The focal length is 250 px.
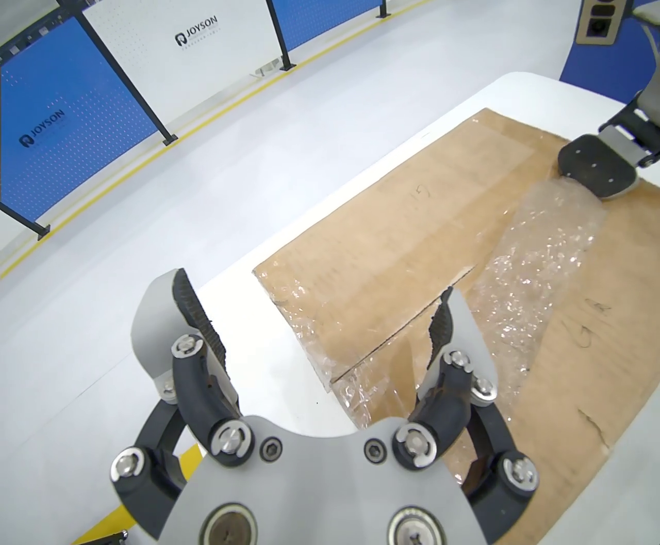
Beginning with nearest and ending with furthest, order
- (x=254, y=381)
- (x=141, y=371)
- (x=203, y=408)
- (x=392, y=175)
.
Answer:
(x=203, y=408) < (x=392, y=175) < (x=254, y=381) < (x=141, y=371)

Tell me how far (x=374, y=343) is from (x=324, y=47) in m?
3.57

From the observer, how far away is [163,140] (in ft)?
7.52

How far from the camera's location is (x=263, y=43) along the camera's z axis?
2343 mm

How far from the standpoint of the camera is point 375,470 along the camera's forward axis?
0.174 ft

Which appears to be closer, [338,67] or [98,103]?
[98,103]

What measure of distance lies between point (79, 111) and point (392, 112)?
7.989 feet

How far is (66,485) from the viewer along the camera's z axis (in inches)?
36.22

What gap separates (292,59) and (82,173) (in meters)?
2.39

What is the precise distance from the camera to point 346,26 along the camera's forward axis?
2.65 m

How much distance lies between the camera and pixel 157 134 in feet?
7.39

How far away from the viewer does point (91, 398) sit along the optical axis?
3.640ft

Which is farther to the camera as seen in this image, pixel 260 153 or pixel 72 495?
pixel 260 153

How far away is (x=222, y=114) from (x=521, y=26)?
2916 millimetres

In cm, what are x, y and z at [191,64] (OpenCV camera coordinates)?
(-115.9, -191.8, 208.9)

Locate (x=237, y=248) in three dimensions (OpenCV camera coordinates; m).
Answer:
(-0.453, -0.162, 1.363)

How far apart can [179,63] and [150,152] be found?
822mm

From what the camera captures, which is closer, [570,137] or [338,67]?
[570,137]

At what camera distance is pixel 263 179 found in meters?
1.63

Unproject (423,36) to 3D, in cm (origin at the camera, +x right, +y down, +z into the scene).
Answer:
(100.7, -234.1, 223.6)

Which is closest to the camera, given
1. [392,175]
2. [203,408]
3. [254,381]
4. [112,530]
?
[203,408]

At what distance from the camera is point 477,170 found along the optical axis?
0.22m

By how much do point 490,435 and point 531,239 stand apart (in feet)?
0.55
